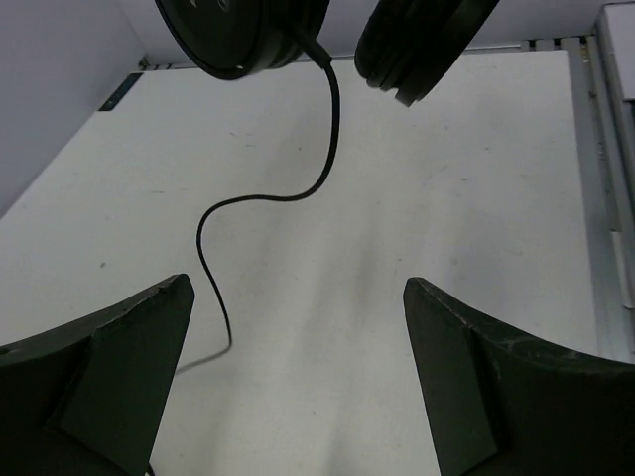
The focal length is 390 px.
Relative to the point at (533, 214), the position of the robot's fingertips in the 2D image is lower.
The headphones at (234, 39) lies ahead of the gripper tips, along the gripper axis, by 0.050 m.
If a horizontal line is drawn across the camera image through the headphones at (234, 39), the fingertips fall below it.
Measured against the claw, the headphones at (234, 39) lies left.
